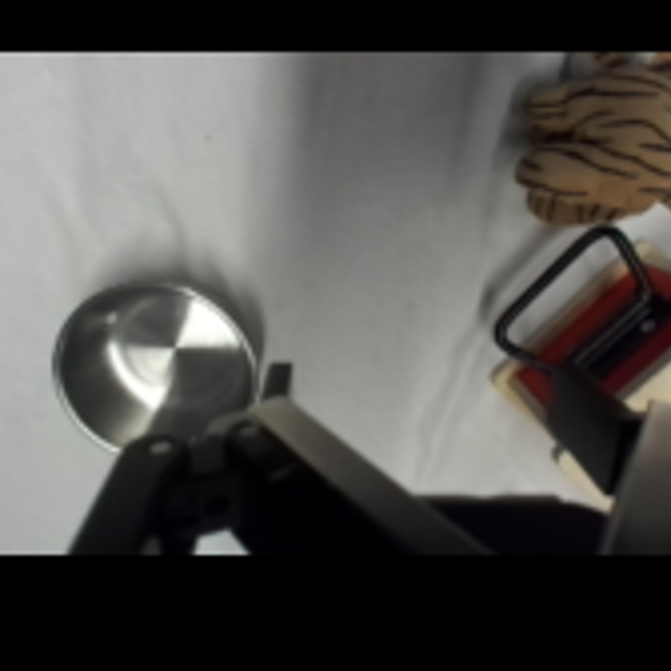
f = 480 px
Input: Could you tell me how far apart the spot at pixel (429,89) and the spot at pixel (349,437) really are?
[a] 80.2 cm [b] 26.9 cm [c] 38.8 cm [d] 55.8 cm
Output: b
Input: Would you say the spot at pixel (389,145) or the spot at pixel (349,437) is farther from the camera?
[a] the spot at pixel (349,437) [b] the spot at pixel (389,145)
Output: a
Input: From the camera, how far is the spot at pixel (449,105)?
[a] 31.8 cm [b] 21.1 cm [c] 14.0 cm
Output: a
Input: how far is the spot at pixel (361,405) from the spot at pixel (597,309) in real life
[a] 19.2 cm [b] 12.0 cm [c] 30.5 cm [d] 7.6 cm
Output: a
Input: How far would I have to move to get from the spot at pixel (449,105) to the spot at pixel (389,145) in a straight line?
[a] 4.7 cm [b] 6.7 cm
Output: a
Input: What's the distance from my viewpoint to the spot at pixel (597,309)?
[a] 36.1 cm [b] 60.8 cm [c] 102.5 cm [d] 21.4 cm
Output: a
